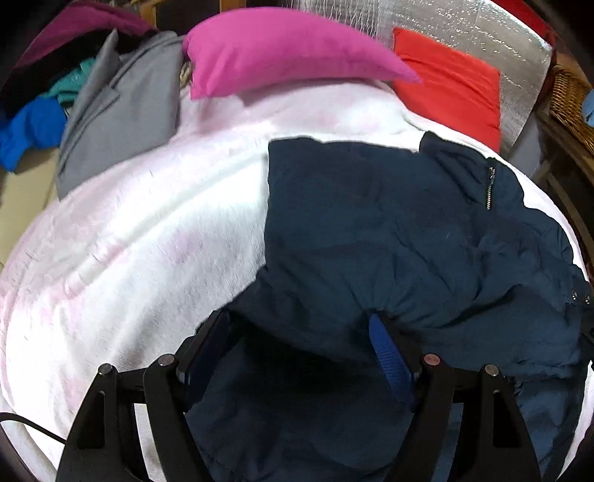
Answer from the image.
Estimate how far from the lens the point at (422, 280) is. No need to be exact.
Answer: I'd estimate 12 centimeters.
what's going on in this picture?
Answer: a gripper is reaching over some dark clothing laid out on a pale blanket, with cushions and other fabrics behind it.
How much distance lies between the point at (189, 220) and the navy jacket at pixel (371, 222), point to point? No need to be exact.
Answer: My estimate is 16 centimeters.
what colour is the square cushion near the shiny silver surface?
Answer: it's a bright orangey red.
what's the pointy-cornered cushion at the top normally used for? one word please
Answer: resting
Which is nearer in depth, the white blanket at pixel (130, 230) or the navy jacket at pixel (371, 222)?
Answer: The navy jacket, I think.
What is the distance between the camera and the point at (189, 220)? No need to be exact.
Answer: It's about 19 centimeters away.
